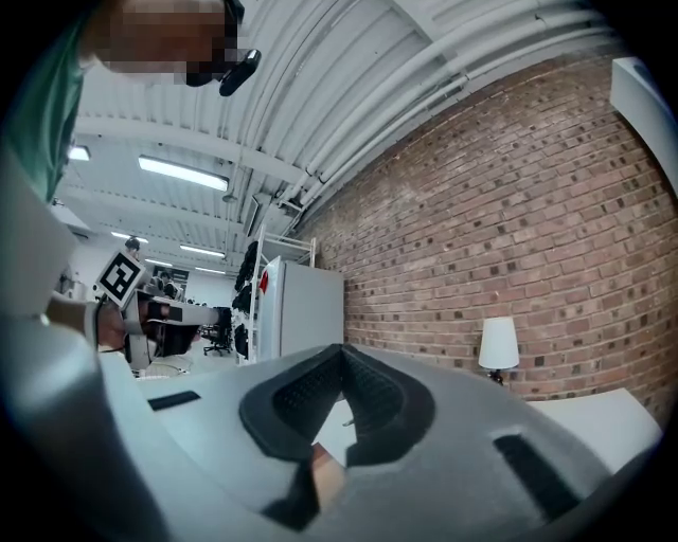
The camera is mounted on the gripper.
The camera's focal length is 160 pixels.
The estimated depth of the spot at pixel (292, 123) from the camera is 1.296 meters.
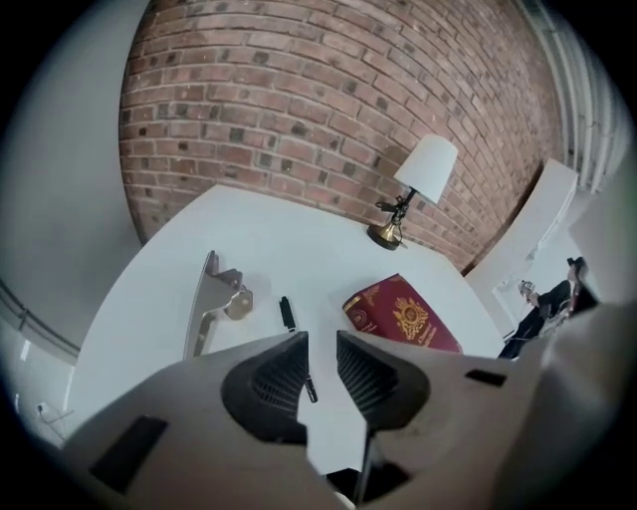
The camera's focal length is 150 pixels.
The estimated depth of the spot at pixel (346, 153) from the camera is 0.416 meters.
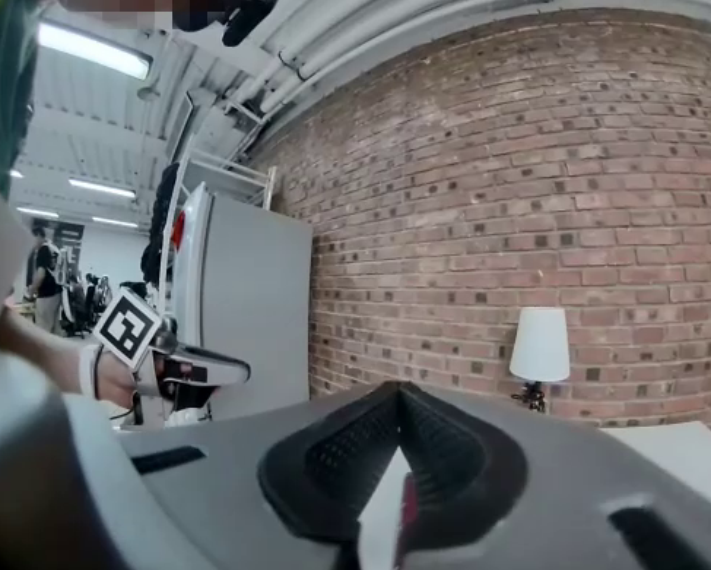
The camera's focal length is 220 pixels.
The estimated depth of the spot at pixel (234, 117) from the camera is 1.618 meters.
